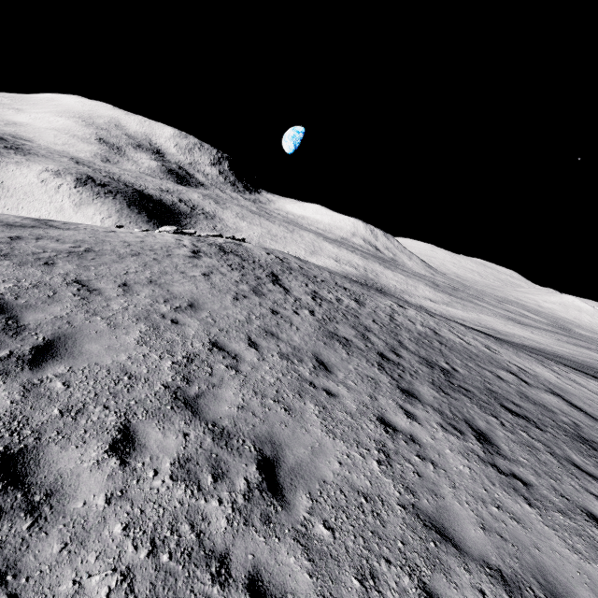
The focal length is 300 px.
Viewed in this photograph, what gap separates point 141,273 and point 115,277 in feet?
3.71

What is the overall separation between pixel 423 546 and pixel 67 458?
4.45m

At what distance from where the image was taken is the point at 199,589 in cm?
266

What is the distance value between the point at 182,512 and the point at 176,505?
106 mm

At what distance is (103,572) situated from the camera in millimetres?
2559

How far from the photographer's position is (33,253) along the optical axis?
849 centimetres

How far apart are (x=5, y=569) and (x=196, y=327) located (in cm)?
537

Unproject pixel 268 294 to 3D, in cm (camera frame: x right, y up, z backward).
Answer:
(-129, 18, -1275)

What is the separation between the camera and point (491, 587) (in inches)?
142

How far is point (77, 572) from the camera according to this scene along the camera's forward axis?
250cm

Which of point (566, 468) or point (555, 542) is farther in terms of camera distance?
point (566, 468)

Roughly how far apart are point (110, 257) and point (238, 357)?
6.96 meters

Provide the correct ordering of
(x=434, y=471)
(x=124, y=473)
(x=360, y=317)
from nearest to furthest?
(x=124, y=473)
(x=434, y=471)
(x=360, y=317)

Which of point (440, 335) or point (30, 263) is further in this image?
point (440, 335)

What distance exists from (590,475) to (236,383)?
8.71 meters

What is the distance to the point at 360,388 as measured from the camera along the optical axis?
292 inches

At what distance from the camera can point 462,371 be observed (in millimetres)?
11664

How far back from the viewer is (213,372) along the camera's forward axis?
5.93 metres

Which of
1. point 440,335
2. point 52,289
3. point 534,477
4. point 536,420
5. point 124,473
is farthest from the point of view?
point 440,335

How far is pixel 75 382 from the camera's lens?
4.47 meters

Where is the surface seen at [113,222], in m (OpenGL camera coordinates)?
(-41.99, 17.24, -67.69)

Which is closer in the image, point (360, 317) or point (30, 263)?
point (30, 263)

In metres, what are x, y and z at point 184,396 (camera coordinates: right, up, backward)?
(-1.91, -1.63, -4.98)
